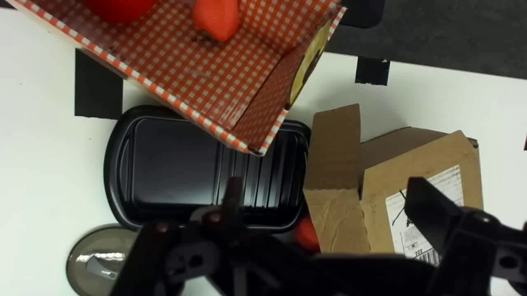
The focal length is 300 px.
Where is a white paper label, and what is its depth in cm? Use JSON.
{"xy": [412, 246], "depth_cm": 32.2}
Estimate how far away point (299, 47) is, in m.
0.331
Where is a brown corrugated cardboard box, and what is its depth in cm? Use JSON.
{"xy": [355, 169], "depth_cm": 30.3}
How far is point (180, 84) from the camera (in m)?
0.339
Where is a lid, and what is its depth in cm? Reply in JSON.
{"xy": [171, 167], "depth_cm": 37.5}
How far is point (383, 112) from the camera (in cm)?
41.9
